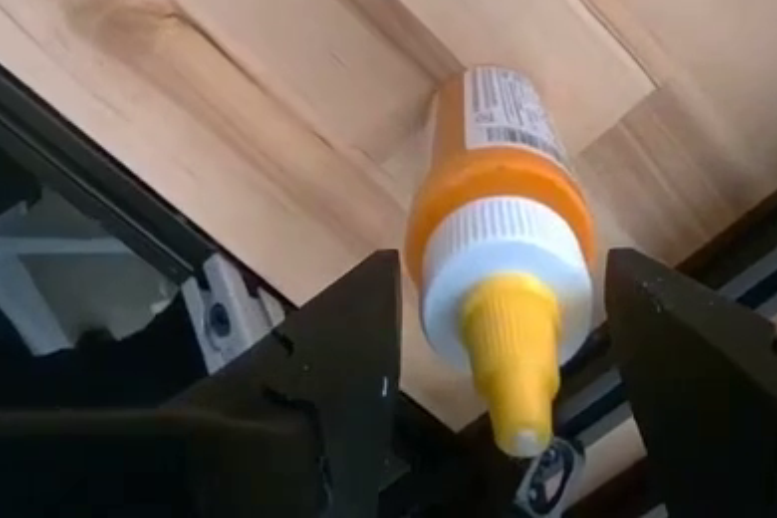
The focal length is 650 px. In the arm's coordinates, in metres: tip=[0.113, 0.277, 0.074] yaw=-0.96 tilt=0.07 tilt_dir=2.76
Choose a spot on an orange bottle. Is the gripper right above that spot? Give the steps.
Orange bottle: pixel (493, 230)
Where the gripper would land: (516, 273)
Gap right in the image: about -0.004 m
Gap up in the image: about 0.013 m
Image right, in the arm's axes = (cos(yaw), sin(yaw)) = (cos(-0.96), sin(-0.96)) = (0.574, -0.819)
Image up, in the arm's axes = (-sin(yaw), cos(yaw)) = (0.819, 0.574)
Move = gap right * image right + gap up * image up = -0.004 * (0.574, -0.819) + 0.013 * (0.819, 0.574) = (0.008, 0.011) m
New position = tip + move = (0.113, 0.277) + (0.008, 0.011) = (0.121, 0.288) m
Distance to move = sqrt(0.008^2 + 0.011^2) = 0.014 m
Lined up (within 0.02 m)? 0.014 < 0.02, so yes
